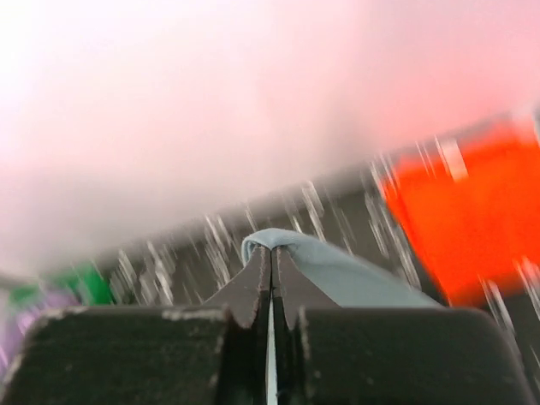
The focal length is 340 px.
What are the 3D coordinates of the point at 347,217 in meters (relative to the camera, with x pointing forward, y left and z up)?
(0.602, -0.140, -0.028)

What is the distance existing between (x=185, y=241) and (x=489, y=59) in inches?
24.67

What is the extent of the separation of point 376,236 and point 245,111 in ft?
0.98

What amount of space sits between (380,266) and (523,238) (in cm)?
20.2

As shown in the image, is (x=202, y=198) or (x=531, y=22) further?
(x=202, y=198)

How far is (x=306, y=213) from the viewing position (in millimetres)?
639

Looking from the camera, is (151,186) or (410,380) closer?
(410,380)

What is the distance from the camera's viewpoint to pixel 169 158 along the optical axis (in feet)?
1.82

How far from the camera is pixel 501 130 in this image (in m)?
0.55

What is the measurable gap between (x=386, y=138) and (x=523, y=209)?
0.23 metres

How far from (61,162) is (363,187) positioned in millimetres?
508

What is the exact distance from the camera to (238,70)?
0.43 metres

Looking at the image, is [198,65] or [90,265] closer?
[198,65]

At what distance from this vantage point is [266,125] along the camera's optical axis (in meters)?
0.52

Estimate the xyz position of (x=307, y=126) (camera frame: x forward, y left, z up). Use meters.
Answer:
(0.539, -0.060, 0.122)

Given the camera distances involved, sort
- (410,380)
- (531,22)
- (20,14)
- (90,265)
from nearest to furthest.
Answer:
(410,380) < (20,14) < (531,22) < (90,265)

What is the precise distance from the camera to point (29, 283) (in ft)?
2.67

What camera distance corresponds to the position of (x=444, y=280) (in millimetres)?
478

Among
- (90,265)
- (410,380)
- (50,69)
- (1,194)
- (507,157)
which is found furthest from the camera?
(90,265)

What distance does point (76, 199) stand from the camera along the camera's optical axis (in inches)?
24.04

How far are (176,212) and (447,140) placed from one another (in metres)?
0.54

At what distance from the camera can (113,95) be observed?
1.429 ft

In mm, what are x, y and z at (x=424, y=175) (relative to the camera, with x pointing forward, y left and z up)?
(555, -259, 44)
